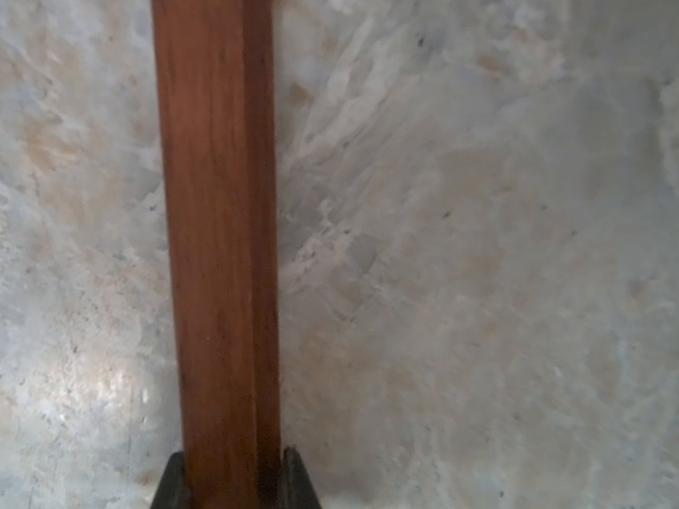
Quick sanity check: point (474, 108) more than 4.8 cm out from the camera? Yes
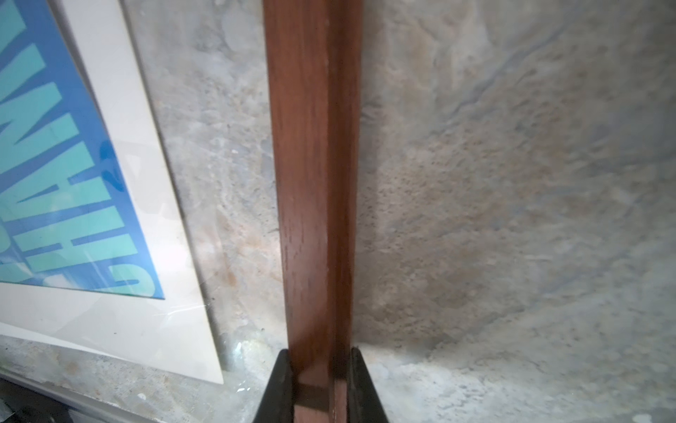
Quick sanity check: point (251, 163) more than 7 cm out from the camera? Yes
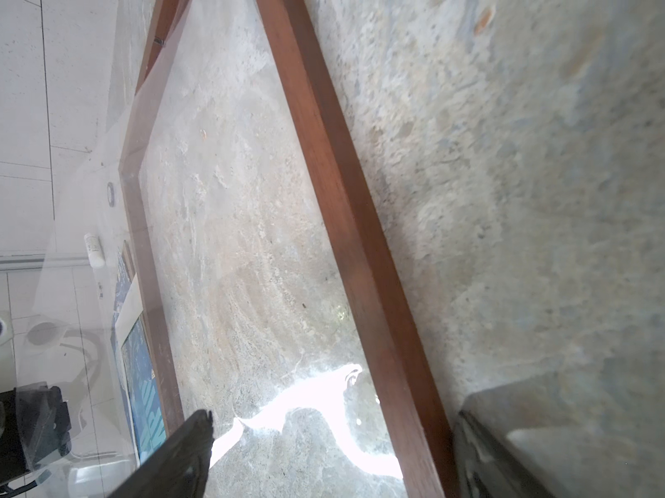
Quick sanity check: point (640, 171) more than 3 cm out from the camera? Yes
